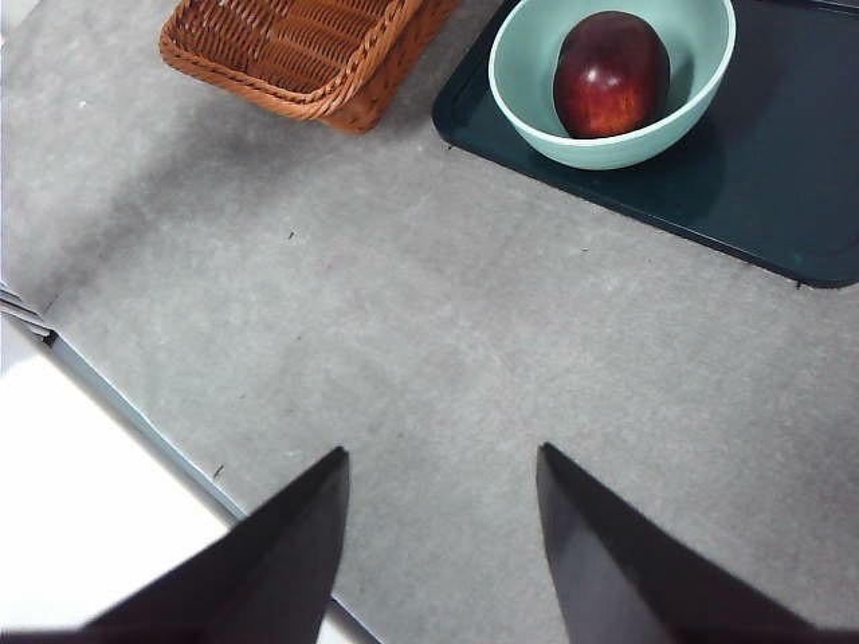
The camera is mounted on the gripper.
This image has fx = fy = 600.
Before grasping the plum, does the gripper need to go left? no
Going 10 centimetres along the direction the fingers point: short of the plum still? yes
